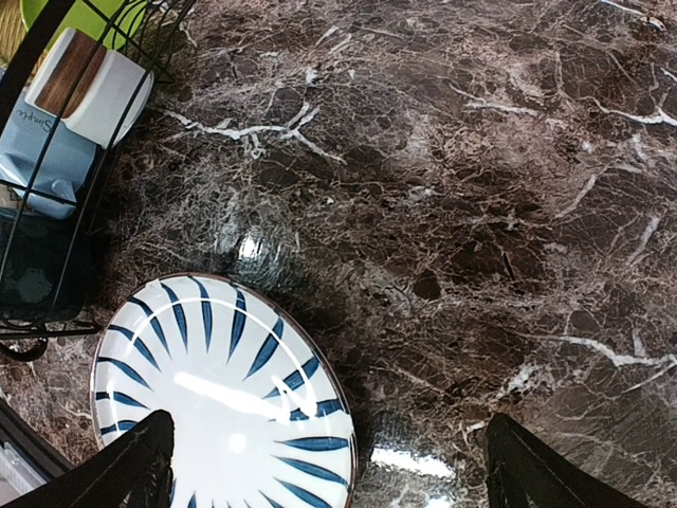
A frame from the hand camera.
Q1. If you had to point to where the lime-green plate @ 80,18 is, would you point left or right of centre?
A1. Left.

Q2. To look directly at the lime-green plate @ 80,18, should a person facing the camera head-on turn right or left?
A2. Right.

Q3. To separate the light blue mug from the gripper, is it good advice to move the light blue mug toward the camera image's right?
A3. No.

